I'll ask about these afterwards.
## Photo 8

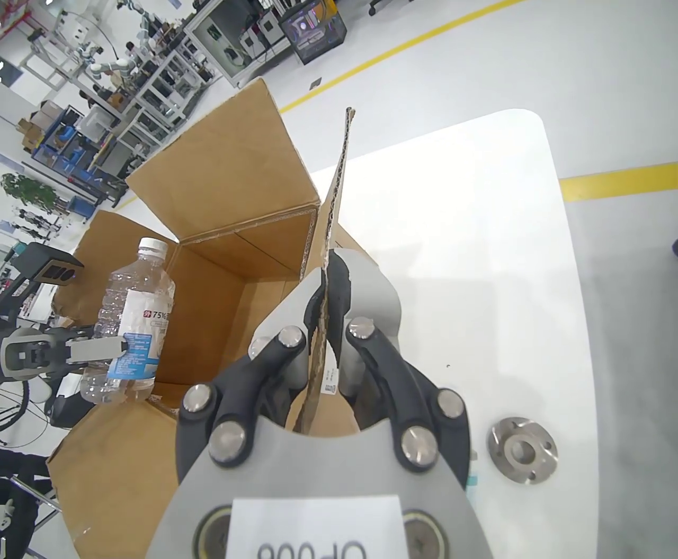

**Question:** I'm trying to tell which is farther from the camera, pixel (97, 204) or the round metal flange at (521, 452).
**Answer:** It's pixel (97, 204).

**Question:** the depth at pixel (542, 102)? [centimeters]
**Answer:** The camera is 99.2 centimetres from pixel (542, 102).

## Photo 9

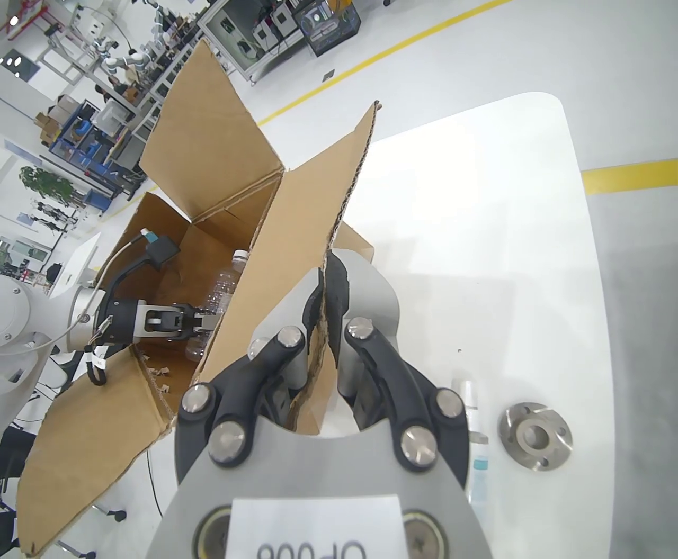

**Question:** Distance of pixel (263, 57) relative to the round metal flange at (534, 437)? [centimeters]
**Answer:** My estimate is 392.9 centimetres.

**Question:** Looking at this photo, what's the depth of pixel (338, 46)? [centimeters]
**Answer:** Roughly 226.6 centimetres.

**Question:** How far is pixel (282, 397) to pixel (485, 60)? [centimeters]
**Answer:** My estimate is 183.5 centimetres.

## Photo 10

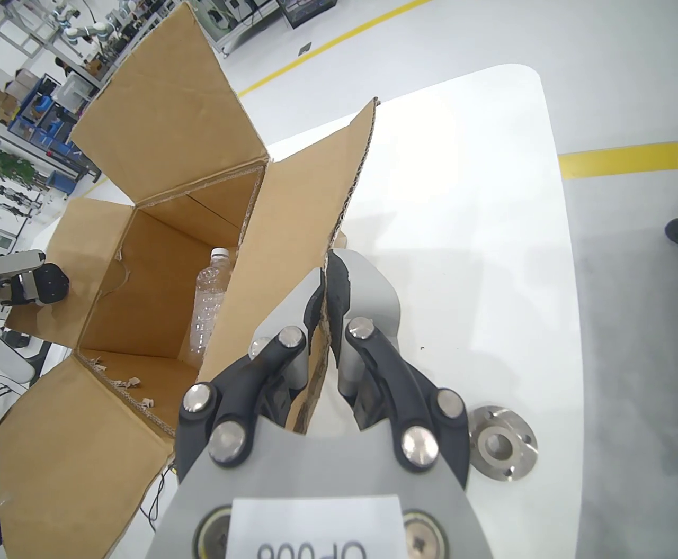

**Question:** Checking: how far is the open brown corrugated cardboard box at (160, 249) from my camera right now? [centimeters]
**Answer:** The camera is 40.6 centimetres from the open brown corrugated cardboard box at (160, 249).

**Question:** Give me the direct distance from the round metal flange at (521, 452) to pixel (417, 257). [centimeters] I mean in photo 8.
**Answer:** About 23.4 centimetres.

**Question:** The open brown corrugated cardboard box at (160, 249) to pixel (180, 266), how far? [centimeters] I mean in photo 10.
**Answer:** 4.1 centimetres or so.

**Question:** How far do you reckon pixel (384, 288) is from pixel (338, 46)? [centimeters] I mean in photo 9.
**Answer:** Somewhere around 304.1 centimetres.

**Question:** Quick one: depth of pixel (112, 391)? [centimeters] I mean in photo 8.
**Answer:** Roughly 25.7 centimetres from the viewpoint.

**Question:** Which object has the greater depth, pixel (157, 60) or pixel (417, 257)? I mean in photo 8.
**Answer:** Pixel (157, 60) is deeper.

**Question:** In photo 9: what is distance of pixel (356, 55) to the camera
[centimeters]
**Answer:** I'd say 201.1 centimetres.

